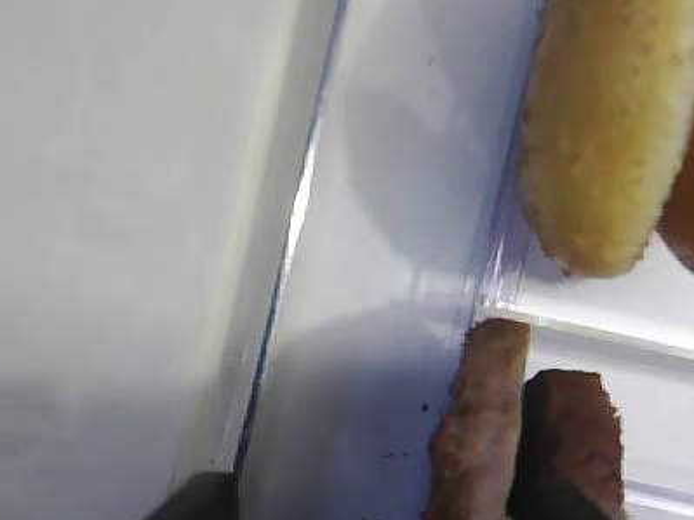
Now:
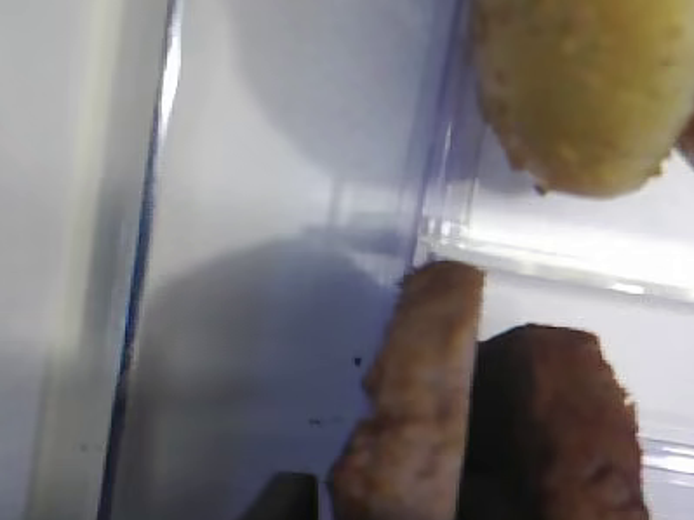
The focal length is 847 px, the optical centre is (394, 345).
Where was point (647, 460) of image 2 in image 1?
[659, 504]
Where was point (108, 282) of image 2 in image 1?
[241, 335]
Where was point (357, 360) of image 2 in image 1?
[425, 406]
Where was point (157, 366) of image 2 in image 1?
[273, 406]
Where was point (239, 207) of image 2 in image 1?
[342, 284]
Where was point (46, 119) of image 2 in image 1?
[209, 214]
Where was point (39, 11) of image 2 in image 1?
[212, 139]
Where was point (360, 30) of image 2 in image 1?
[441, 159]
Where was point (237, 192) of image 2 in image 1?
[342, 272]
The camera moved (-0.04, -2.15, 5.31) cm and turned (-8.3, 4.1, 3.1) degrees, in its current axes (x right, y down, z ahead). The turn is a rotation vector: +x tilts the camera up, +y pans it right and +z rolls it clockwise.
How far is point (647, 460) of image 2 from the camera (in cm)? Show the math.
In image 1: (659, 504)
Lens distortion: small
Without the rotation = (659, 504) rotated by (8.3, -4.1, -3.1) degrees = (595, 365)
Disparity in y = 365 − 460 = -95 px
Pixels from centre = 365 − 345 = 20 px
Depth = (focal length × move down − pixels from centre × move ahead) / disparity = (847 × (-2.15) − 20 × 5.31) / (-95) = (-1821.05 − 106.2) / (-95) = -1927.25 / (-95) = 20.3 cm
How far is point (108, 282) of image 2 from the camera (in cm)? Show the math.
In image 1: (241, 335)
Lens distortion: small
Without the rotation = (241, 335) rotated by (8.3, -4.1, -3.1) degrees = (172, 220)
Disparity in x = 172 − 108 = 64 px
Pixels from centre = 172 − 394 = -222 px
Depth = (focal length × move right − pixels from centre × move ahead) / disparity = (847 × (-0.04) − (-222) × 5.31) / 64 = (-33.88 − (-1178.82)) / 64 = 1144.94 / 64 = 17.9 cm
